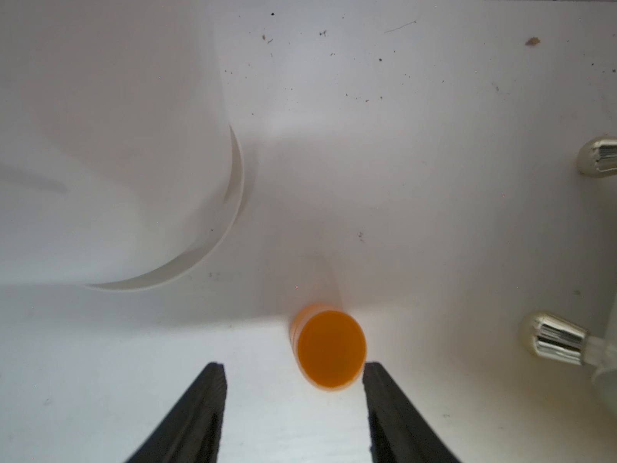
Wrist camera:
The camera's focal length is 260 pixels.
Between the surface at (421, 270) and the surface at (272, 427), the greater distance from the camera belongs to the surface at (421, 270).
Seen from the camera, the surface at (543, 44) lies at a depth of 8.3 in.
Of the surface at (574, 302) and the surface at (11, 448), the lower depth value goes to the surface at (11, 448).
